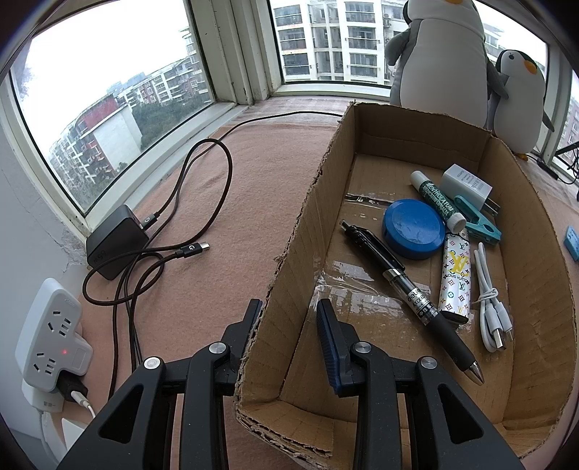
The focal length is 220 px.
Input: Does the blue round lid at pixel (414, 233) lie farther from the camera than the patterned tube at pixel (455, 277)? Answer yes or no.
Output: Yes.
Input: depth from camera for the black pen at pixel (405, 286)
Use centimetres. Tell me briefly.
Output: The black pen at pixel (405, 286) is at a depth of 12.0 centimetres.
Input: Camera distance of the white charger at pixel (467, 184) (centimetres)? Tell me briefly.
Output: The camera sees the white charger at pixel (467, 184) at a depth of 14.3 centimetres.
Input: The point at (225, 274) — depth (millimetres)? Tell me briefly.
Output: In this image, the depth of the point at (225, 274) is roughly 161 millimetres.
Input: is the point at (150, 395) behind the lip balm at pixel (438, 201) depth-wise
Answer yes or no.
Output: No.
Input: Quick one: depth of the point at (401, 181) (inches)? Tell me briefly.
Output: The point at (401, 181) lies at roughly 7.4 inches from the camera.
